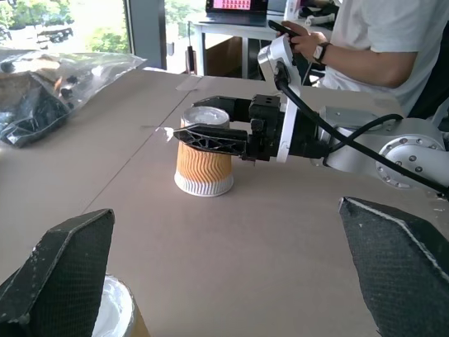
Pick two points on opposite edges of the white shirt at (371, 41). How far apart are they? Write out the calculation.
Physical size ≈ 29.7 cm
Edge pixels: (332, 31), (436, 59)
Size in the image = sqrt((436 - 332)^2 + (59 - 31)^2) = 108 px
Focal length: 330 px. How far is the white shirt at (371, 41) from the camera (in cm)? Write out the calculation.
Distance from the camera = focal length * physical size / size in the image = 330 * 29.7 / 108 = 90.8 cm
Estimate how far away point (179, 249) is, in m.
0.317
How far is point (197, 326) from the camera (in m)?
0.252
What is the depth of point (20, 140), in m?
0.468
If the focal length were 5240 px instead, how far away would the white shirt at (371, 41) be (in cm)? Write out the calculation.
Distance from the camera = focal length * physical size / size in the image = 5240 * 29.7 / 108 = 1441.0 cm
